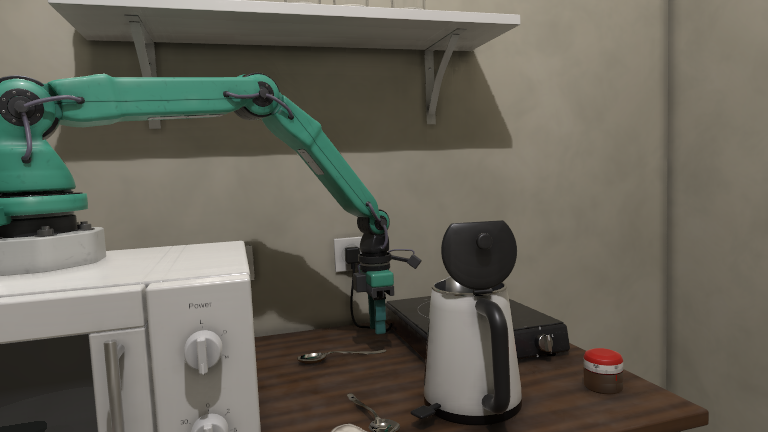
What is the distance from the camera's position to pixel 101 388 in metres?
0.543

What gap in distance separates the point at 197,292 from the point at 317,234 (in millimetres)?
689

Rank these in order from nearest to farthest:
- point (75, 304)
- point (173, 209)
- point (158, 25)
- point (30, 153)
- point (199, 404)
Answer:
point (75, 304) → point (199, 404) → point (30, 153) → point (158, 25) → point (173, 209)

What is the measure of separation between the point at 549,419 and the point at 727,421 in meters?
0.991

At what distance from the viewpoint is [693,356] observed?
149.9 cm

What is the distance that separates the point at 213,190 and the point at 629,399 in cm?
93.8

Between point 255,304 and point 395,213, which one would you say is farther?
point 395,213

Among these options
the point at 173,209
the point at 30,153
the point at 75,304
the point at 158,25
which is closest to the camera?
the point at 75,304

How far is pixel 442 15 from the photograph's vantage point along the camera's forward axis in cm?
104.8

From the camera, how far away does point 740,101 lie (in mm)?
1311

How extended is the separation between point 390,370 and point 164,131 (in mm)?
719

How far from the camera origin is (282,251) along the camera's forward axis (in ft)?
4.030

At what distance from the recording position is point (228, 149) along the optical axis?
3.858 feet

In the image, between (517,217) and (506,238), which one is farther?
(517,217)

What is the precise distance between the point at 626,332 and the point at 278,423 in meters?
1.180

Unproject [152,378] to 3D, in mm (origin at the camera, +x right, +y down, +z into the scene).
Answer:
(-263, 185, 575)

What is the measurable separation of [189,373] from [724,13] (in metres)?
1.532

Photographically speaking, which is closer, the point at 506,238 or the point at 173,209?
the point at 506,238

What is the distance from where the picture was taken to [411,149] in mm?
1304

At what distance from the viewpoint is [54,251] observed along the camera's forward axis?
673 mm

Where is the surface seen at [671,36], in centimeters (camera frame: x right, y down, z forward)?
(85.2, -53.2, 149.9)

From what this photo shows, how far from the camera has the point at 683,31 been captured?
1.459m

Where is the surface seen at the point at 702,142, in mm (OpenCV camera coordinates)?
(896, -207, 1424)
